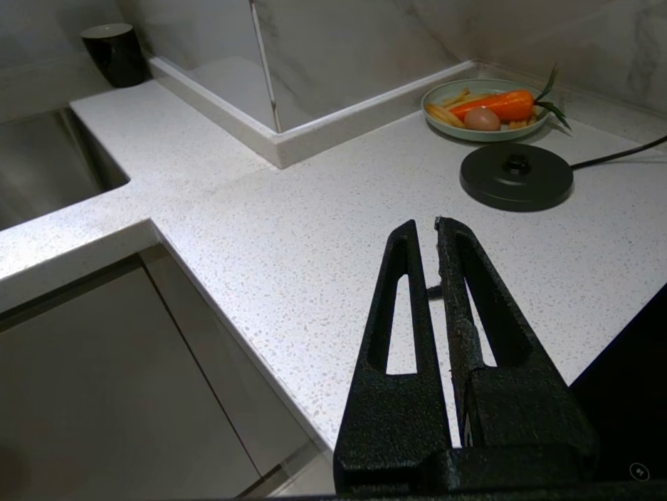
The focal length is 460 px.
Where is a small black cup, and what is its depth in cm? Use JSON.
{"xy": [112, 45], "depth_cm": 79.0}
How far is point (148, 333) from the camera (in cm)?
62.8
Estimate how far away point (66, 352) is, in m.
0.563
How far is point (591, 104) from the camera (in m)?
0.660
